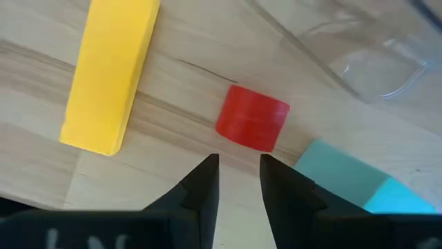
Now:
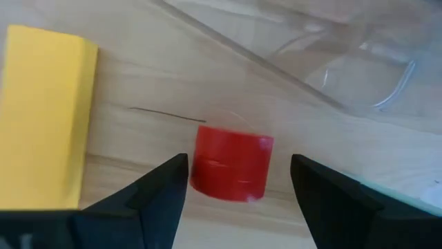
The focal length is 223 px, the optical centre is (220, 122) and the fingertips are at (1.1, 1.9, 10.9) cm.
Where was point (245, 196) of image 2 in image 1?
[260, 146]
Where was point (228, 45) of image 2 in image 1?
[268, 20]
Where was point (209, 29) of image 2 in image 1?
[256, 4]
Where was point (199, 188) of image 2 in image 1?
[225, 134]
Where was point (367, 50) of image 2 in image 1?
[389, 48]
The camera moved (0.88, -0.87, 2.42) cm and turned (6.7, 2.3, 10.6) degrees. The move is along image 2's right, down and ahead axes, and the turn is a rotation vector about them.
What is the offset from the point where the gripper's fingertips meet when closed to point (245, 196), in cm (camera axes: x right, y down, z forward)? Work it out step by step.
Match in image 1: (260, 146)
Lens distortion: small
Without the rotation = (260, 146) rotated by (-6.7, -2.3, -10.6) degrees = (258, 165)
Parallax in y = 165 − 196 = -31 px
Pixels from centre = 165 − 122 = 43 px
Depth = (focal length × move down − pixels from centre × move ahead) / parallax = (223 × (-0.87) − 43 × 2.42) / (-31) = (-194.01 − 104.06) / (-31) = -298.07 / (-31) = 9.6 cm
Right of the camera = (x − centre x) × depth / focal length = (245 − 220) × 9.6 / 223 = 1.1 cm
Down from the camera = (y − centre y) × depth / focal length = (196 − 122) × 9.6 / 223 = 3.2 cm
From the fingertips = (right, down, depth) − fingertips = (1.1, 3.2, 9.6) − (1.1, 1.9, 10.9) = (0.0, 1.3, -1.3) cm
Would closing now pinch that exact spot? yes
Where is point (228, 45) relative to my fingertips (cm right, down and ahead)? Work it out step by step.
Match in image 1: (268, 20)
Lens distortion: small, but the shift is too small to rely on once the turn is undone
Depth ≈ 11.1 cm
Right of the camera = (x − centre x) × depth / focal length = (228 − 220) × 11.1 / 223 = 0.4 cm
Down from the camera = (y − centre y) × depth / focal length = (45 − 122) × 11.1 / 223 = -3.8 cm
From the fingertips = (right, down, depth) − fingertips = (0.4, -3.8, 11.1) − (1.1, 1.9, 10.9) = (-0.7, -5.7, 0.2) cm
Would closing now pinch that exact spot? no
